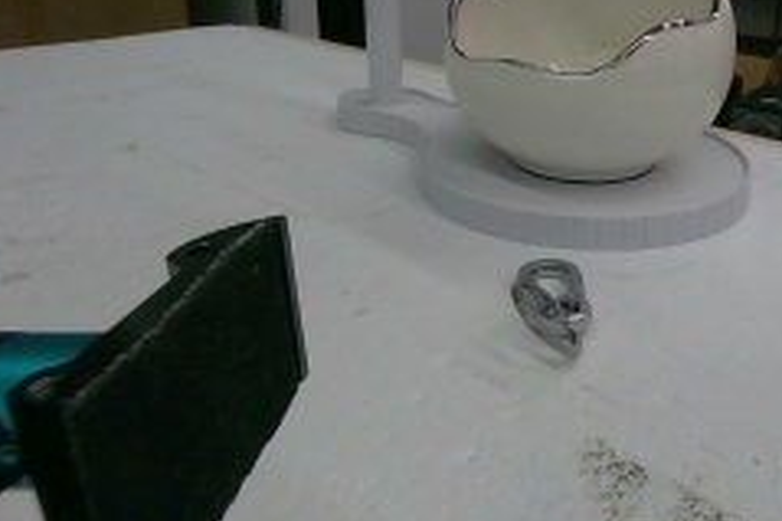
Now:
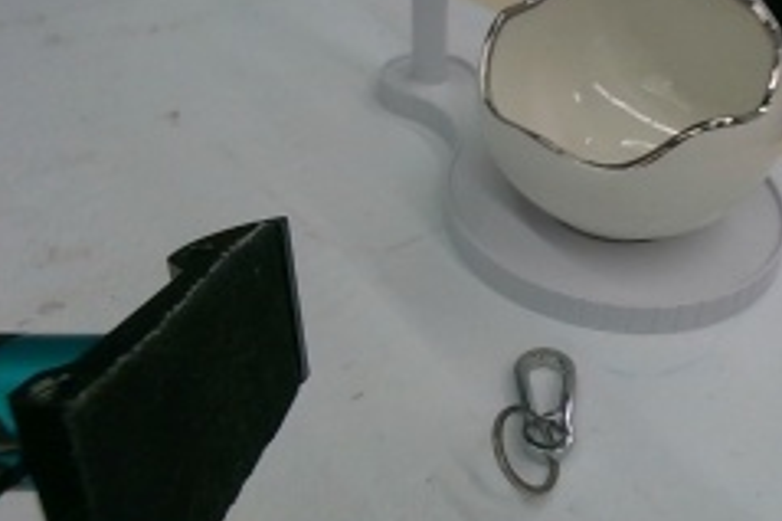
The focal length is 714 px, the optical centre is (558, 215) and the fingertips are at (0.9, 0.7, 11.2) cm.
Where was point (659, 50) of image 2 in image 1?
[604, 8]
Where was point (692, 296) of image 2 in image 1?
[677, 208]
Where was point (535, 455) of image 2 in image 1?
[556, 329]
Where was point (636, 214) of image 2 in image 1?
[611, 132]
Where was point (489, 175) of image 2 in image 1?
[461, 152]
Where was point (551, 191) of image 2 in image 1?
[529, 124]
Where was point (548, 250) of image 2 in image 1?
[532, 193]
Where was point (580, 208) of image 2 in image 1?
[558, 137]
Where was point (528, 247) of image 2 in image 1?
[514, 192]
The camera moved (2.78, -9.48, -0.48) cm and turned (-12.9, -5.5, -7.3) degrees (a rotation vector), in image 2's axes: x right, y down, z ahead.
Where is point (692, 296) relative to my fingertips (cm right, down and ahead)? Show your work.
In image 1: (677, 208)
Lens distortion: small
Without the rotation = (677, 208) rotated by (12.9, 5.5, 7.3) degrees = (763, 63)
Disparity in y = 63 − 296 = -233 px
Pixels from centre = 63 − 215 = -152 px
Depth = (focal length × move down − pixels from centre × move ahead) ÷ disparity = (714 × (-9.48) − (-152) × (-0.48)) ÷ (-233) = (-6768.72 − 72.96) ÷ (-233) = -6841.68 ÷ (-233) = 29.4 cm
Right of the camera = (x − centre x) × depth ÷ focal length = (692 − 558) × 29.4 ÷ 714 = 5.5 cm
Down from the camera = (y − centre y) × depth ÷ focal length = (296 − 215) × 29.4 ÷ 714 = 3.3 cm
From the fingertips = (right, down, depth) − fingertips = (5.5, 3.3, 29.4) − (0.9, 0.7, 11.2) = (4.6, 2.6, 18.2) cm
Would the fingertips close on that exact spot? no
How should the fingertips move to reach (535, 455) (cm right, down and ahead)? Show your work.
In image 1: (556, 329)
Lens distortion: small
Without the rotation = (556, 329) rotated by (12.9, 5.5, 7.3) degrees = (620, 171)
Disparity in y = 171 − 455 = -284 px
Pixels from centre = 171 − 215 = -44 px
Depth = (focal length × move down − pixels from centre × move ahead) ÷ disparity = (714 × (-9.48) − (-44) × (-0.48)) ÷ (-284) = (-6768.72 − 21.12) ÷ (-284) = -6789.84 ÷ (-284) = 23.9 cm
Right of the camera = (x − centre x) × depth ÷ focal length = (535 − 558) × 23.9 ÷ 714 = -0.8 cm
Down from the camera = (y − centre y) × depth ÷ focal length = (455 − 215) × 23.9 ÷ 714 = 8.0 cm
From the fingertips = (right, down, depth) − fingertips = (-0.8, 8.0, 23.9) − (0.9, 0.7, 11.2) = (-1.7, 7.3, 12.7) cm
Would the fingertips close on that exact spot? no
